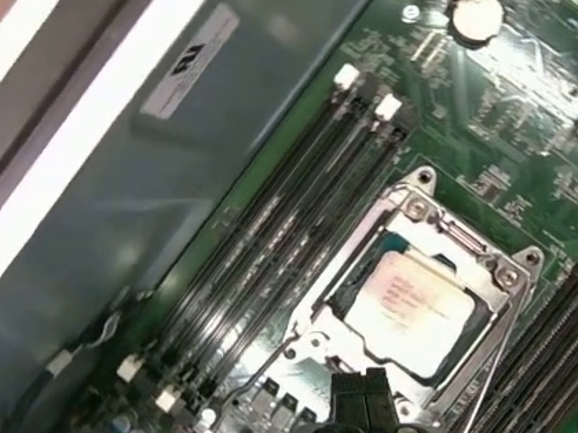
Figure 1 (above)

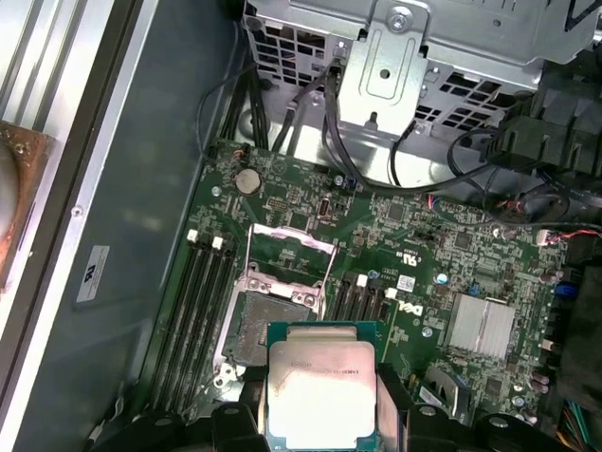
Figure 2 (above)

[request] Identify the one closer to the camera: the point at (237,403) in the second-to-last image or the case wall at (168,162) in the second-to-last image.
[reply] The case wall at (168,162) in the second-to-last image.
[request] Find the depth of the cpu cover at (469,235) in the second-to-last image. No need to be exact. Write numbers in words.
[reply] Two hundred twenty millimetres.
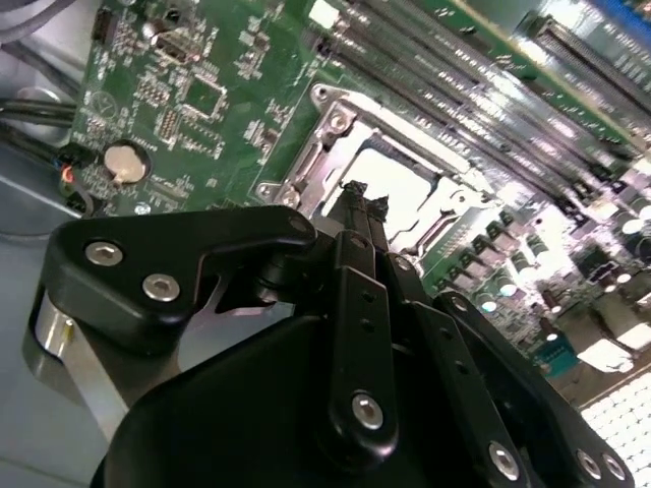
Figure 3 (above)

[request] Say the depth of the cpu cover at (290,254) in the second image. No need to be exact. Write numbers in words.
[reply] Three hundred five millimetres.
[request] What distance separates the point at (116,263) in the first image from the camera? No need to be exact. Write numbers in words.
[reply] One hundred eighty-five millimetres.
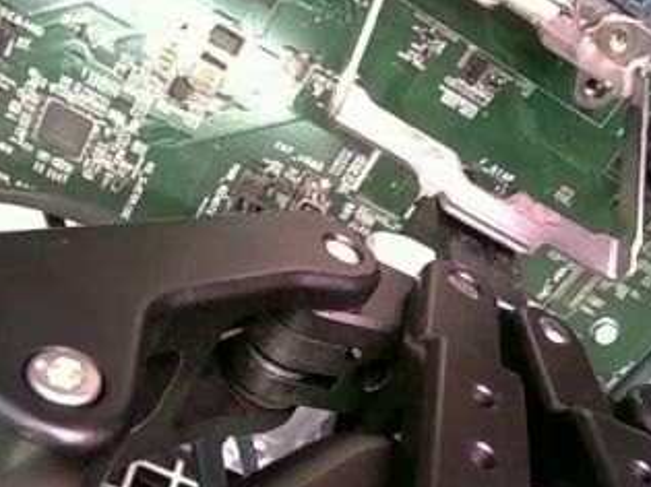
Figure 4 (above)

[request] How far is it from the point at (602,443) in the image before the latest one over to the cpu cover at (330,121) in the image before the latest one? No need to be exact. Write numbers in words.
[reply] One hundred forty-four millimetres.
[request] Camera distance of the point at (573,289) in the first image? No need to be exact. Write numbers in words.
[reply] Two hundred fifteen millimetres.
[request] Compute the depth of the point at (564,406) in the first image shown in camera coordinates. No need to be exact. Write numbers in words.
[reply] Two hundred eighteen millimetres.
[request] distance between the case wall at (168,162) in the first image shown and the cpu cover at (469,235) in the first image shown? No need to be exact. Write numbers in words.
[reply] One hundred twenty-seven millimetres.
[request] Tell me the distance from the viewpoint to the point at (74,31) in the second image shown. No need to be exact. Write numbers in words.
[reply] Three hundred forty-seven millimetres.
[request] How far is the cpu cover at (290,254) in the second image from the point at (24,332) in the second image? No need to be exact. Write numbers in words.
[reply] One hundred eighty-seven millimetres.
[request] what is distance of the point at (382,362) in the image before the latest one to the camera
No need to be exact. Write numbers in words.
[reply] Seventy-four millimetres.
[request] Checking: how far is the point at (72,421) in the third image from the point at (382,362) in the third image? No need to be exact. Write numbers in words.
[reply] One hundred twenty-eight millimetres.
